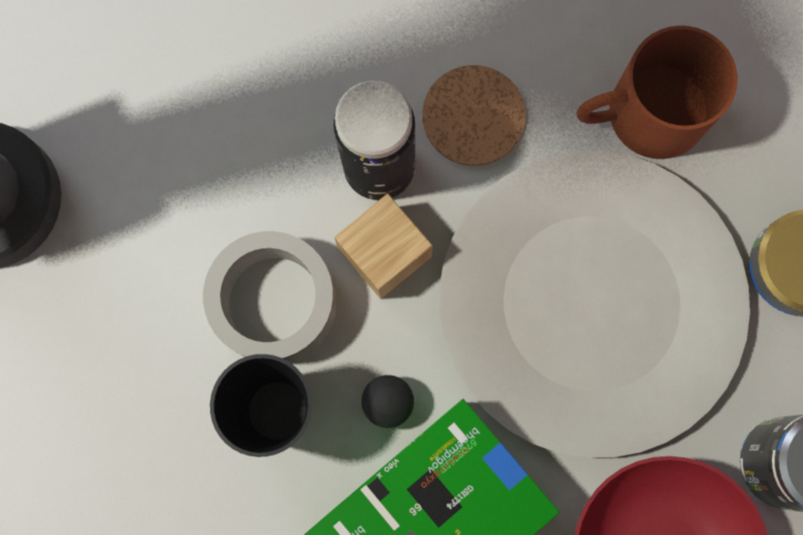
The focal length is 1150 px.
Operator: Camera distance of the surface at column 754, row 241?
a) 95.7 cm b) 46.9 cm
Robot: a) 95.7 cm
Operator: Tell me if the surface at column 483, row 33 is beyond 60 cm from the camera.
a) Yes b) No
Robot: a) Yes
Operator: Checking: how far is the plate at column 594, row 303 from my camera right now?
a) 65.0 cm b) 95.2 cm
Robot: b) 95.2 cm
Operator: How far away from the viewer does the block at column 384, row 246 sit?
a) 176.7 cm b) 24.0 cm c) 90.9 cm d) 46.8 cm
Robot: c) 90.9 cm
Operator: Can you tell how far the cup at column 260, row 405 is from the camera?
a) 186.7 cm b) 47.4 cm c) 94.1 cm d) 23.9 cm
Robot: c) 94.1 cm
Operator: How far from the camera would you say the surface at column 593, row 177 is?
a) 96.1 cm b) 204.1 cm
Robot: a) 96.1 cm
